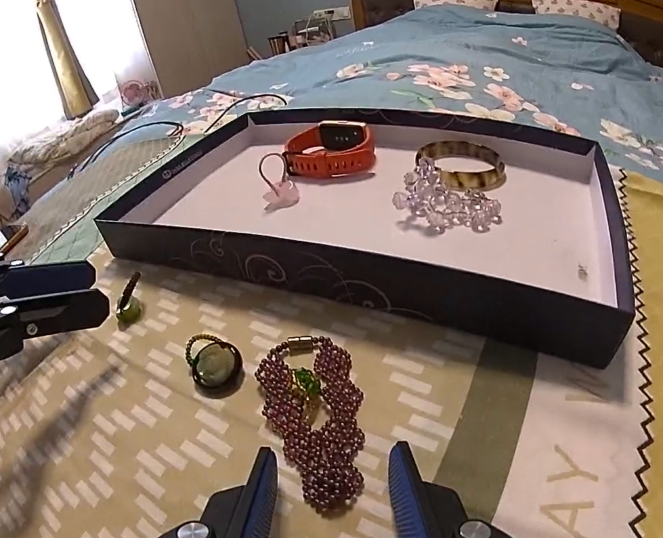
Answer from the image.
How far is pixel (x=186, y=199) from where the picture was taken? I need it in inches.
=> ~11.8 in
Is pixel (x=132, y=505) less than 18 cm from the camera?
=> yes
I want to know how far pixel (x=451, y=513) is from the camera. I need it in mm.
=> ~78 mm
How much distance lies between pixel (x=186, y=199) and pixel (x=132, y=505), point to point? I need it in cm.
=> ~23.6 cm
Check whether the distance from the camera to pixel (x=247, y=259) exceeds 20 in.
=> no
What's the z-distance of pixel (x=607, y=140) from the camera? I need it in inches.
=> ~22.0 in
